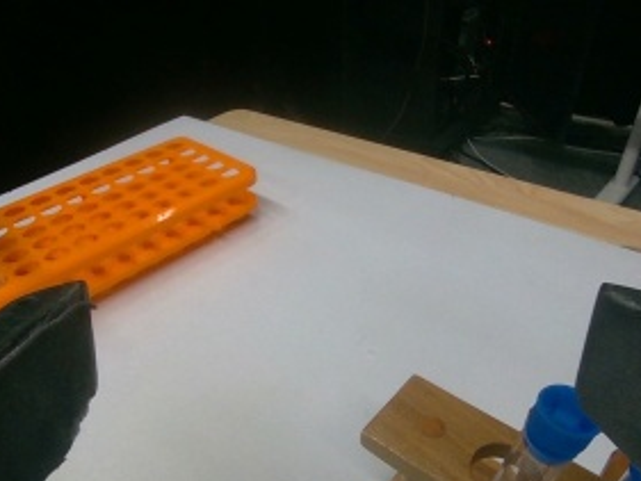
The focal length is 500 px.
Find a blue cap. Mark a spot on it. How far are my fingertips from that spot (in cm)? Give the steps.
Where the fingertips would meet: at (323, 302), depth ~ 11.2 cm
Blue cap: at (562, 429), depth ~ 12.7 cm
Ahead = object depth - fingertip depth = 12.7 - 11.2 = 1.5 cm
Right of the fingertips ~ 6.3 cm
Down from the fingertips ~ 3.4 cm
Straight-line distance = sqrt(ahead**2 + right**2 + down**2) = sqrt(1.5**2 + 6.3**2 + 3.4**2) = 7.3 cm
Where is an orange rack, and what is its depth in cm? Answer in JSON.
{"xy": [99, 226], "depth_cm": 37.7}
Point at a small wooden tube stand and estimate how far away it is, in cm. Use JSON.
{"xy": [441, 441], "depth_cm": 16.9}
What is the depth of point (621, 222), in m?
0.435
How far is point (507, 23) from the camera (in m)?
1.898
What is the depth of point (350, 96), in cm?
165.0
